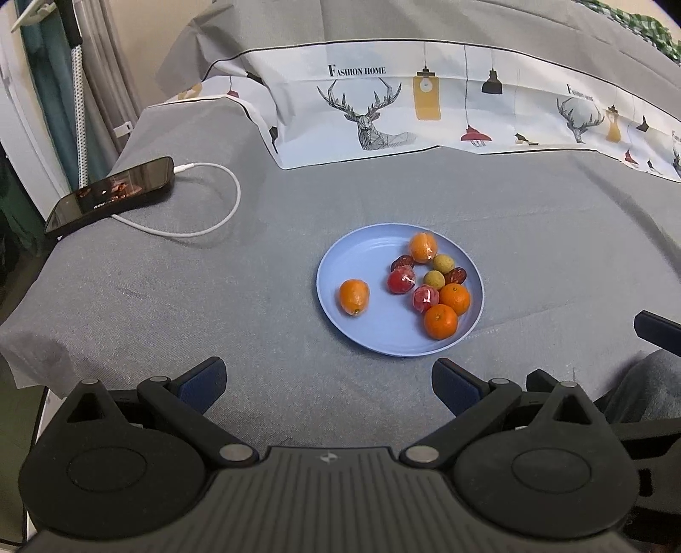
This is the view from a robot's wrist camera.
<question>Depth-wise, which is further back, pixel column 483, row 396 or pixel column 471, row 343? Return JSON.</question>
<answer>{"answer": "pixel column 471, row 343"}</answer>
<question>Depth-wise, which is further back, pixel column 448, row 521 or pixel column 478, row 52? Return JSON.</question>
<answer>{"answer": "pixel column 478, row 52"}</answer>
<question>Depth-wise, which is further back, pixel column 122, row 131 or pixel column 577, row 205? Return JSON.</question>
<answer>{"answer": "pixel column 122, row 131"}</answer>
<question>Roughly how far is pixel column 448, row 521 from pixel column 442, row 175 in the actual scene (inches)? Return JSON.</question>
<answer>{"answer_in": 22.2}</answer>
<question>is the camera less than 9 inches away from pixel column 442, row 175
Return JSON.</question>
<answer>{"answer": false}</answer>
<question>How long would a straight line from pixel column 577, row 205 to pixel column 478, row 52 be (inches)? Return JSON.</question>
<answer>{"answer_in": 15.5}</answer>
